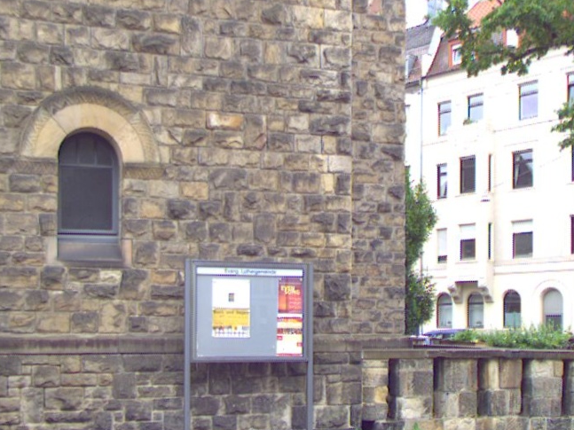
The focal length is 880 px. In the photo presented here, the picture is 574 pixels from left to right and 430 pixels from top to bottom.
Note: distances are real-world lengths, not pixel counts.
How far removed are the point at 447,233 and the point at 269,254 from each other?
42.5 metres

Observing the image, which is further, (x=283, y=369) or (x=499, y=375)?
(x=499, y=375)

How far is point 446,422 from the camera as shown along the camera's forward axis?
10.5 meters

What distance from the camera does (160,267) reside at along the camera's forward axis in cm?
966

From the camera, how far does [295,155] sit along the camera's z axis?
1029cm

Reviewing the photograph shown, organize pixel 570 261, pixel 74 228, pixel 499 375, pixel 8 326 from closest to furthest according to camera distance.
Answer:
pixel 8 326 < pixel 74 228 < pixel 499 375 < pixel 570 261

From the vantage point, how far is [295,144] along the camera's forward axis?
10.3 meters

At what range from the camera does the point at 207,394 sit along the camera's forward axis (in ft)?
31.2

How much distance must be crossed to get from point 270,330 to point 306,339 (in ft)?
1.38

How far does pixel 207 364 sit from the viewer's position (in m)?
9.56

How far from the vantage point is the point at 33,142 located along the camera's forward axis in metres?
9.29

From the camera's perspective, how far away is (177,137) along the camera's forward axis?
387 inches

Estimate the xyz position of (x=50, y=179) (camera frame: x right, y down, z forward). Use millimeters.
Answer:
(-2488, -355, 9247)

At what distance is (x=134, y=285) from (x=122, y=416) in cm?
136

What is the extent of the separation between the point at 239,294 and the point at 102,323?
59.6 inches

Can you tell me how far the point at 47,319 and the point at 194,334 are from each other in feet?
5.11

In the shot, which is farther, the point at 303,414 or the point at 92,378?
the point at 303,414

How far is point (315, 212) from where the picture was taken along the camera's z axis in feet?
33.8

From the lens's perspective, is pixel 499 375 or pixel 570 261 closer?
pixel 499 375

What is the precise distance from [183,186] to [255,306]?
1506 mm

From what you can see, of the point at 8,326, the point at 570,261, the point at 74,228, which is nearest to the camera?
the point at 8,326

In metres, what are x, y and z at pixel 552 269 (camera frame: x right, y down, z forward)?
(13.81, 2.79, 46.72)

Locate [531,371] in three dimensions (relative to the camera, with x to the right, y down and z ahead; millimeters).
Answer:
(3050, 1883, 11003)
